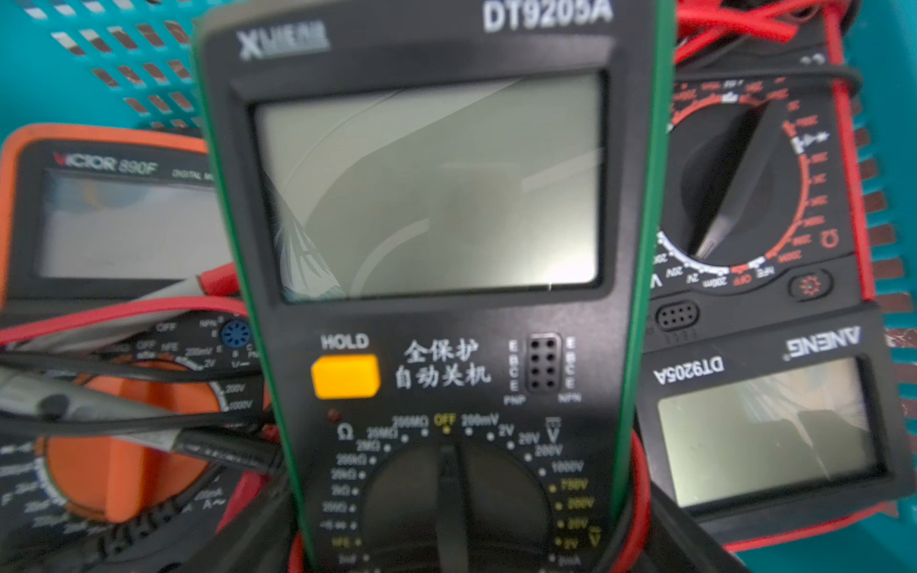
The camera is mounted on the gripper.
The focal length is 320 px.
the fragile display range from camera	0.056 m
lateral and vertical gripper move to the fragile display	left by 0.005 m and up by 0.078 m
